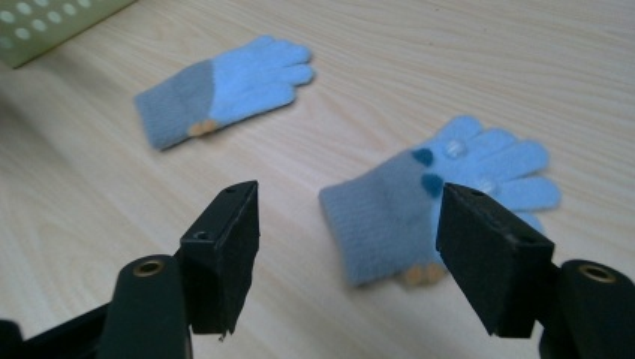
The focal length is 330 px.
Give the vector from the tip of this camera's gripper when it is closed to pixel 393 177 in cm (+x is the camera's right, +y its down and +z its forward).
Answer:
(3.4, -0.8, 7.0)

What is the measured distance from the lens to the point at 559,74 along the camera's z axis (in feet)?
0.755

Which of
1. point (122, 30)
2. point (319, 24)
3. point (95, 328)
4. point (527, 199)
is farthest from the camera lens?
point (122, 30)

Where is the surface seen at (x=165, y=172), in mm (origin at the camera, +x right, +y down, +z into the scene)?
(-102, -4, 218)

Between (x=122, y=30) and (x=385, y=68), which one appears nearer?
(x=385, y=68)

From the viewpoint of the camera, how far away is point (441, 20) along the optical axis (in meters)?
0.277

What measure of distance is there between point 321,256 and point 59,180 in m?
0.192

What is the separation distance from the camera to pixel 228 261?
72mm

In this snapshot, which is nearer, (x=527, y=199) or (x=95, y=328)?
(x=95, y=328)

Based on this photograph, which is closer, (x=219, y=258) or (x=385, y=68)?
(x=219, y=258)

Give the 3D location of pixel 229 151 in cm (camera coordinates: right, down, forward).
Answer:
(-6.0, -1.9, 22.3)

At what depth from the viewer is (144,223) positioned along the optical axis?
199mm

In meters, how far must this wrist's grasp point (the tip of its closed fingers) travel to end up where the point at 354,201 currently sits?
0.064

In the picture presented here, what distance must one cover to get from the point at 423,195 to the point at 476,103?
0.310 ft

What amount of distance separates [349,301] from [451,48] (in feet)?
0.688

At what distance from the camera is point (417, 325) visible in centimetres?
15.4

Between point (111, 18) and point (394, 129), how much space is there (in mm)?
318

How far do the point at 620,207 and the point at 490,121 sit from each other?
0.270ft

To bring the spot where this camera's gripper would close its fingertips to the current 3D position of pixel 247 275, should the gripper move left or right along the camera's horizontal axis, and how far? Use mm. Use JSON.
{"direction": "left", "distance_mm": 27}

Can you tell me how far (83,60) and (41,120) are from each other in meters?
0.074

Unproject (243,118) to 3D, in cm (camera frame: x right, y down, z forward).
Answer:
(-5.2, -4.3, 23.1)

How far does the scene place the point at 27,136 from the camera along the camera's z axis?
0.825 feet

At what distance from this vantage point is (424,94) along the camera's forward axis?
0.763ft

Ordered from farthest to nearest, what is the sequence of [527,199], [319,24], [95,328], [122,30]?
[122,30] > [319,24] > [527,199] > [95,328]

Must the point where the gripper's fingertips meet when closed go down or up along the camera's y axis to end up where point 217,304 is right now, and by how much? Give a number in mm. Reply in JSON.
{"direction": "down", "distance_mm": 20}

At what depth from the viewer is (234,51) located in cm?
26.5

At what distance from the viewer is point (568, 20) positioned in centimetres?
26.0
